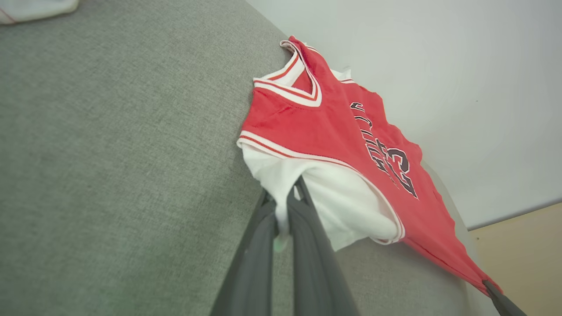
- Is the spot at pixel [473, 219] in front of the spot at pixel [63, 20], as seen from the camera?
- no
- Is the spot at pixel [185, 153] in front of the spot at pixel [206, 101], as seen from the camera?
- yes
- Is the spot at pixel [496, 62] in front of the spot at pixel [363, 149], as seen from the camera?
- no
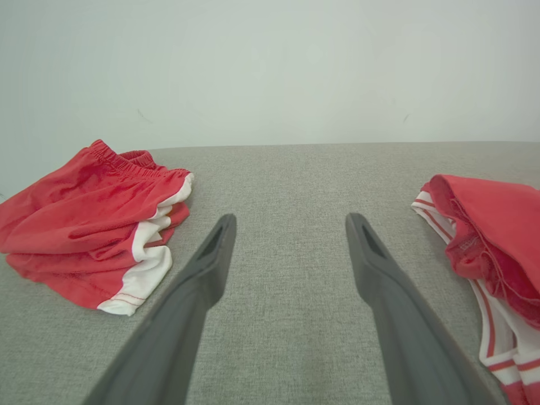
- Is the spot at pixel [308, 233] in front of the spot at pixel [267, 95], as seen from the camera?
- yes
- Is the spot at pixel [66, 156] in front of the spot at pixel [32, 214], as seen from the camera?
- no
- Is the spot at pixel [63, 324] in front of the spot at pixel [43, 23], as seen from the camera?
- yes
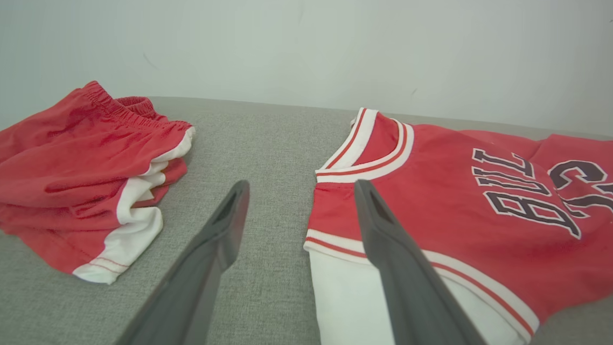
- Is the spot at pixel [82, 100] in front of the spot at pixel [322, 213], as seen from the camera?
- no
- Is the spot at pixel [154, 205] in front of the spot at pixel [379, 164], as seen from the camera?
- yes
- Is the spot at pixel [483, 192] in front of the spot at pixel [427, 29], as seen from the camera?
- yes
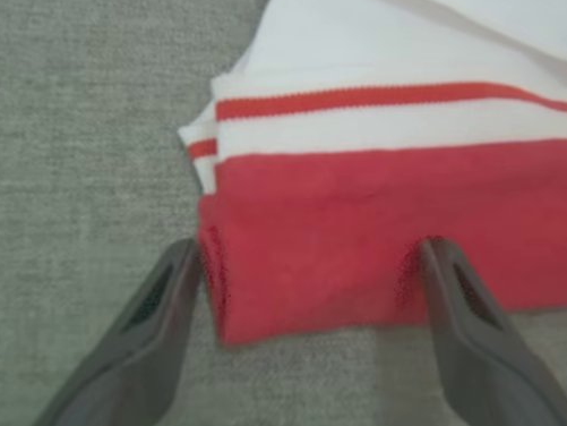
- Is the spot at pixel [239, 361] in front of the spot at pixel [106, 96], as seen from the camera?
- yes
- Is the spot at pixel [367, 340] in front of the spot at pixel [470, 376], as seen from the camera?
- no
